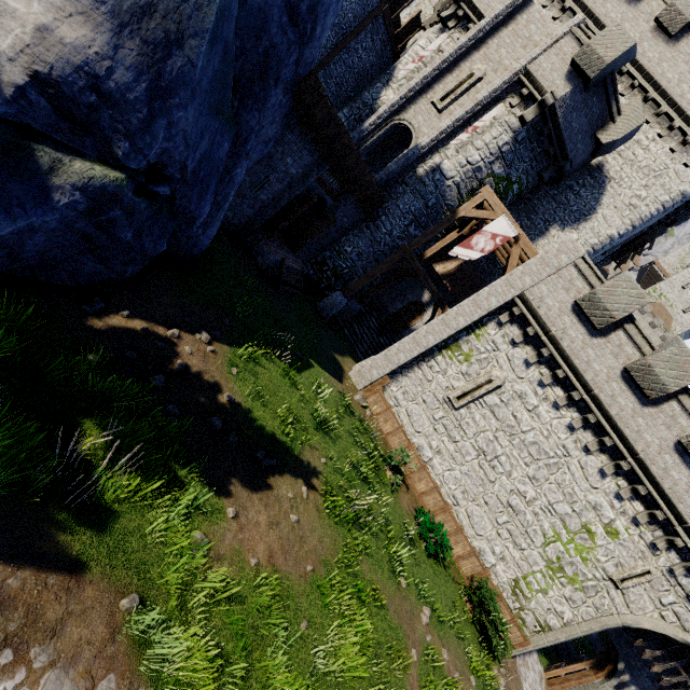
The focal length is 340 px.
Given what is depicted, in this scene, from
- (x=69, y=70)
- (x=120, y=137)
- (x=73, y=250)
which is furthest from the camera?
(x=73, y=250)

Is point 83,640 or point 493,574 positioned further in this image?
point 493,574

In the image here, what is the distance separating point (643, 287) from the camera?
230 ft

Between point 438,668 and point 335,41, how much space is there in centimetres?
2510

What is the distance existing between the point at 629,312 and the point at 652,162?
1156cm

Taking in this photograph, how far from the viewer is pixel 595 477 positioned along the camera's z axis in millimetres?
13609

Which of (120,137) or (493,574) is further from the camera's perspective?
(493,574)

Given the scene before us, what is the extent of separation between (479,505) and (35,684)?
15152 millimetres

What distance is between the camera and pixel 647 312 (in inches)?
2437

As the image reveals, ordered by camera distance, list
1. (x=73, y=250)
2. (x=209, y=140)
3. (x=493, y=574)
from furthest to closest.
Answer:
(x=493, y=574)
(x=209, y=140)
(x=73, y=250)

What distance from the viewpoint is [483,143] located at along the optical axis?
55.8 ft

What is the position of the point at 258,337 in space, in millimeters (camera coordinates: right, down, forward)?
(-2785, -225, 11070)

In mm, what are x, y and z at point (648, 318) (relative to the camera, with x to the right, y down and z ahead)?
(54761, -4766, 62250)

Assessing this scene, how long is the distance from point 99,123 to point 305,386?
8.60 meters

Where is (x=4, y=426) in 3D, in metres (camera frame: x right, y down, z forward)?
(-4.02, 0.96, 4.08)

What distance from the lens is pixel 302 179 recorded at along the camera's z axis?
13.5 metres

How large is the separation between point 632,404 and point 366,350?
482 inches

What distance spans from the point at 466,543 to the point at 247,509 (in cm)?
1194

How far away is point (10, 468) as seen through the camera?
13.6 feet

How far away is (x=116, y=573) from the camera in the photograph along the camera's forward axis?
4.49 meters

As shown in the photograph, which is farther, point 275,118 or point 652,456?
point 652,456

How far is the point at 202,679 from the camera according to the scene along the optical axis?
480 centimetres

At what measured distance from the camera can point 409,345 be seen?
15.6 m
